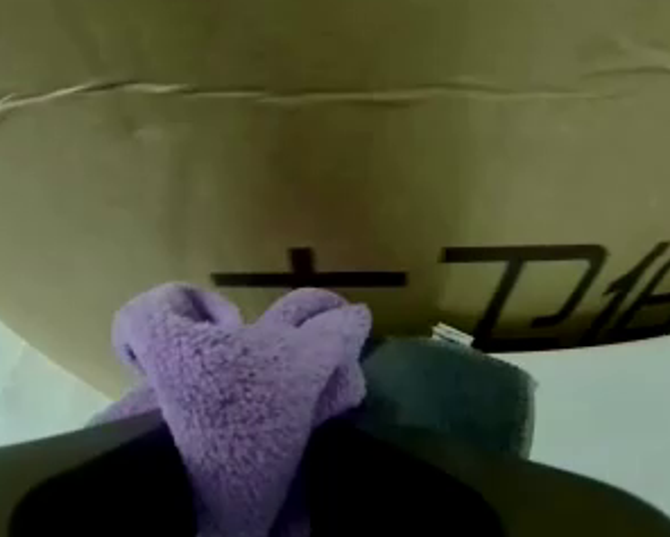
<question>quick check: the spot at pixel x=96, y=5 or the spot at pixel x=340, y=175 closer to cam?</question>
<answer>Looks like the spot at pixel x=96, y=5.</answer>
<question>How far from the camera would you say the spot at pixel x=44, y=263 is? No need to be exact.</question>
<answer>It's about 13 cm away.</answer>
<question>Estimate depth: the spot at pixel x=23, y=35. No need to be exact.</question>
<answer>That's 5 cm.</answer>
